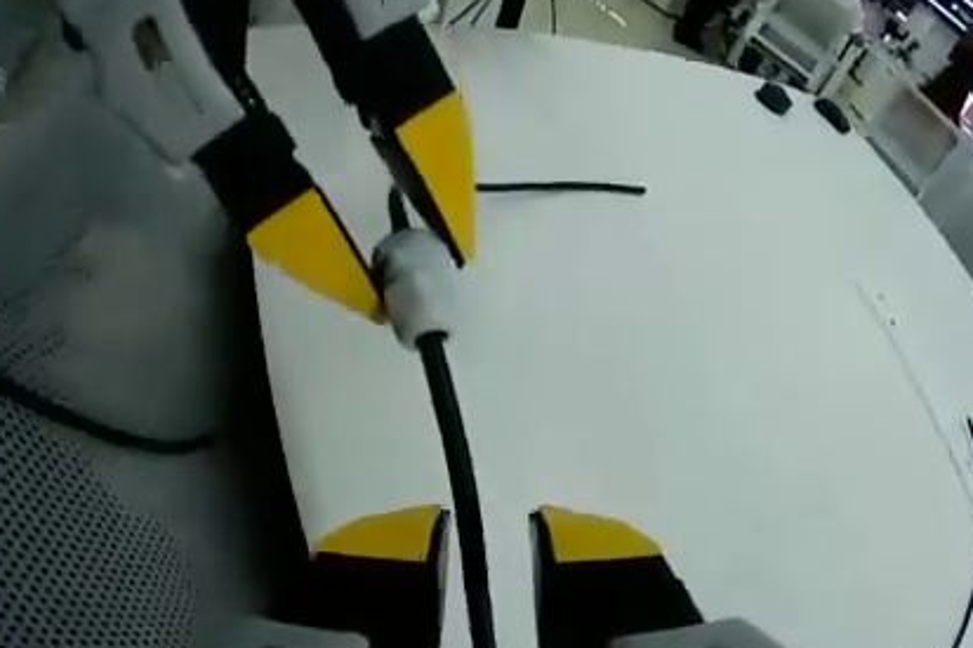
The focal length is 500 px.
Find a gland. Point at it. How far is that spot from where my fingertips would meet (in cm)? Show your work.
Where the fingertips would meet: at (511, 520), depth ≈ 12.5 cm
Gland: at (411, 283), depth ≈ 11.9 cm
Ahead = object depth - fingertip depth = 11.9 - 12.5 = -0.6 cm
Right of the fingertips ≈ -2.5 cm
Down from the fingertips ≈ -6.4 cm
Total distance = √(ahead² + right² + down²) = √((-0.6)² + (-2.5)² + (-6.4)²) = 6.9 cm
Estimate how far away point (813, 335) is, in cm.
38.2
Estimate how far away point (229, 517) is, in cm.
18.6
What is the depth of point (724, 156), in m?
0.53
